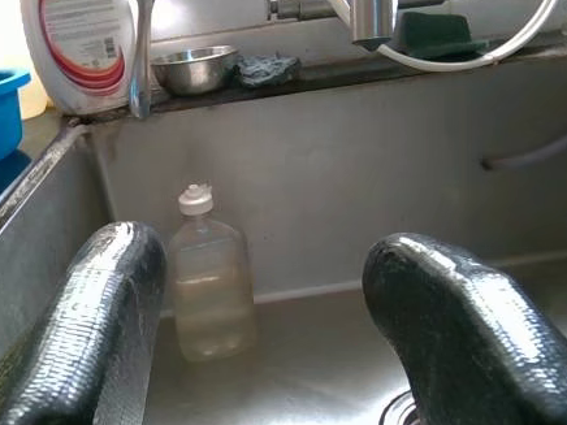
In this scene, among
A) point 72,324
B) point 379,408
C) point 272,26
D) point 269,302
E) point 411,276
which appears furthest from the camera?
point 269,302

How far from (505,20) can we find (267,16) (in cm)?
24.8

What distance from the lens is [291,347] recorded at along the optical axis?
519 millimetres

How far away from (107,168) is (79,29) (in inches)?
5.09

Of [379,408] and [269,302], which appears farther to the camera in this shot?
[269,302]

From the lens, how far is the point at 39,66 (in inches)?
17.71

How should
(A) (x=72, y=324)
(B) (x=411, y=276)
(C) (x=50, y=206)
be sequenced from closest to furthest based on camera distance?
(A) (x=72, y=324), (B) (x=411, y=276), (C) (x=50, y=206)

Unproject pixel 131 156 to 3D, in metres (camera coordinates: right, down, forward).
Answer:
(-0.148, -0.054, 0.497)

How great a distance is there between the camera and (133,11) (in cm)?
47.0

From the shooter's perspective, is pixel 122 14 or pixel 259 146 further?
pixel 259 146

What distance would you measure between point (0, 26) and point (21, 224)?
0.25 metres

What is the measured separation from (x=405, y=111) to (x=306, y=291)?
22.1cm

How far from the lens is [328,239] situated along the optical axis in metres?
0.57

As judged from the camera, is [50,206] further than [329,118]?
No

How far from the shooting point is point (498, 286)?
2.85 inches

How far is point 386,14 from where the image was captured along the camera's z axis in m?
0.30

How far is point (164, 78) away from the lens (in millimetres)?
479

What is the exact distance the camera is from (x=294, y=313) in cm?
56.5

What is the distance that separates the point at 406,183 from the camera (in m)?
0.55

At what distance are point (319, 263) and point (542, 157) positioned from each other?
0.840 feet

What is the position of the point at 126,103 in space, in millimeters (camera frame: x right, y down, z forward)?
(-147, -102, 478)

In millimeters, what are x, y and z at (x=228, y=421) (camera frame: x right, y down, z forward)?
(-48, 181, 441)

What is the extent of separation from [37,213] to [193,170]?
0.680 ft
